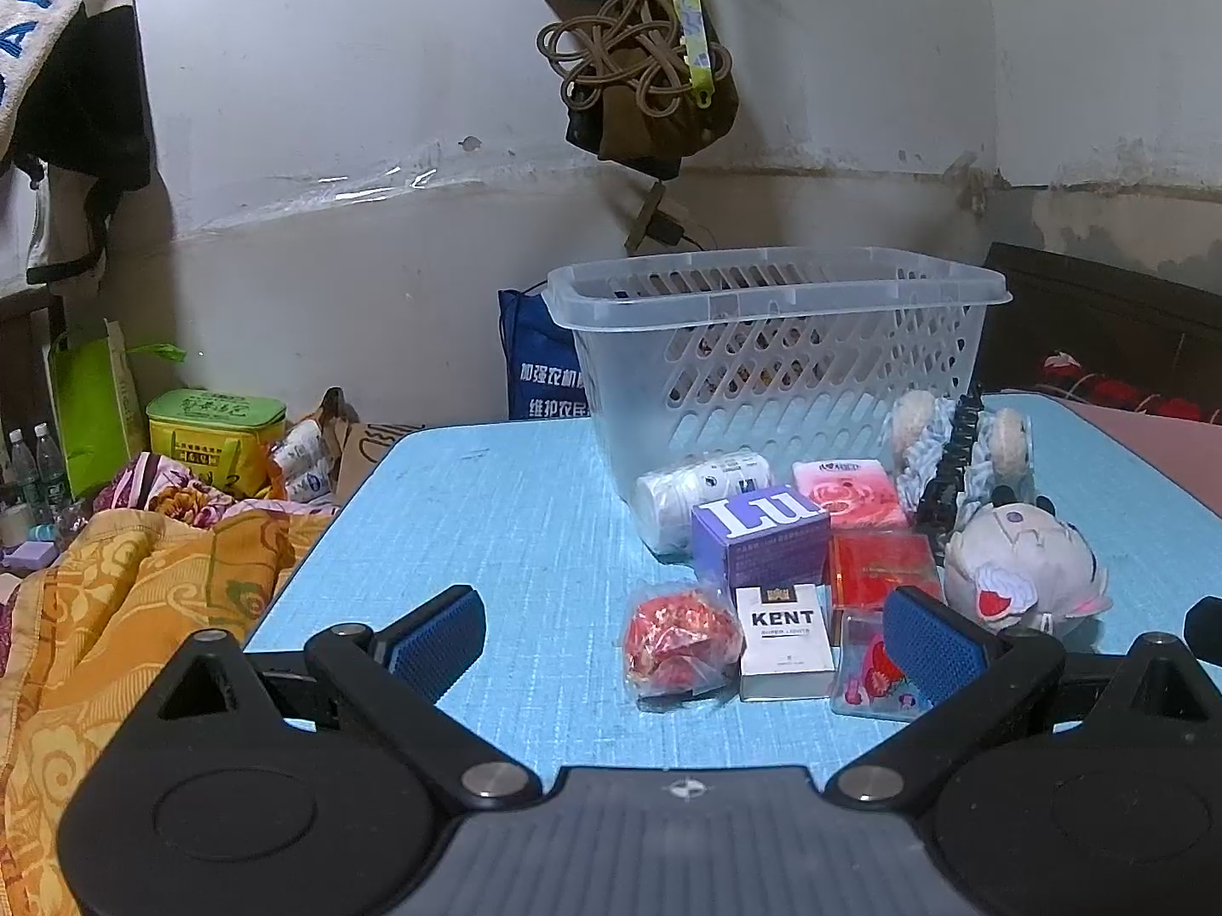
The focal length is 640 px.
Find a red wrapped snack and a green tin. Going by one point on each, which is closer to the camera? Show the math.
Red wrapped snack: at (678, 639), depth ≈ 22.6 cm
Green tin: at (214, 431), depth ≈ 88.5 cm
Depths: 22.6 < 88.5
Closer: red wrapped snack
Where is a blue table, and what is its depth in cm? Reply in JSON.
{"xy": [512, 524], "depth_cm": 36.8}
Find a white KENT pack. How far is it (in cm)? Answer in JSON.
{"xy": [784, 639], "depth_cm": 24.1}
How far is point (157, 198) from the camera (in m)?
0.842
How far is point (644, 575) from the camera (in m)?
0.317
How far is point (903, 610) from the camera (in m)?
0.118
